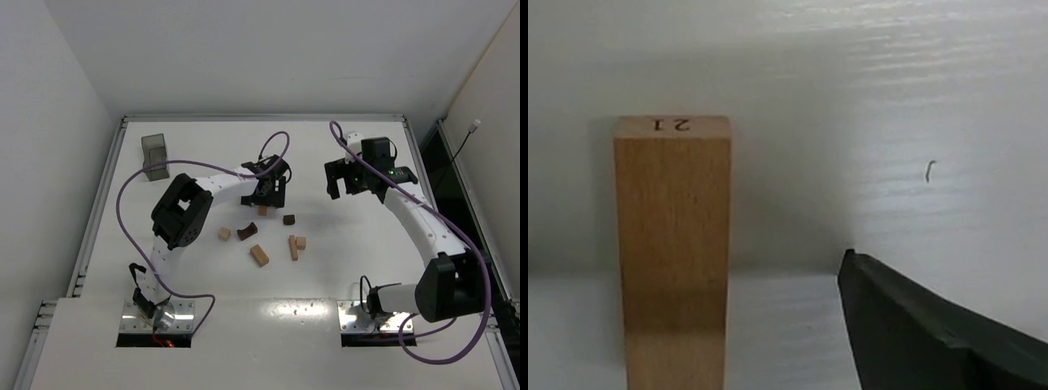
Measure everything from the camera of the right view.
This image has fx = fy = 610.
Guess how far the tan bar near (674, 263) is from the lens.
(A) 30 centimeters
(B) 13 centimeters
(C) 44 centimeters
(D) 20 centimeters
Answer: (B)
